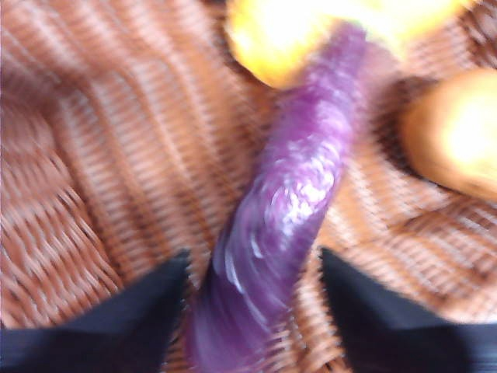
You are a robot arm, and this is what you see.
sideways + vertical offset from gripper axis to the eggplant at (x=283, y=210)
a: right: 9 mm; down: 27 mm
b: right: 9 mm; up: 27 mm
b
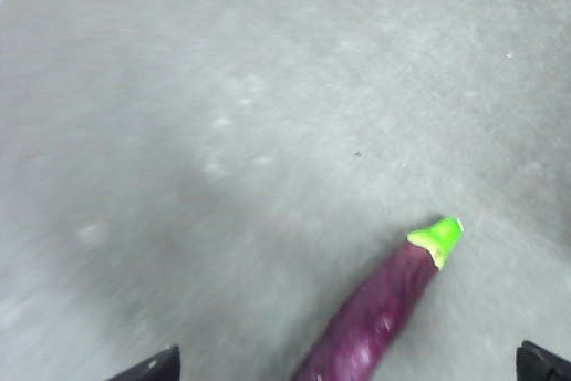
sideways + vertical offset from gripper axis to the eggplant at (x=342, y=374)
a: left: 4 mm; down: 65 mm
b: left: 4 mm; up: 65 mm
a
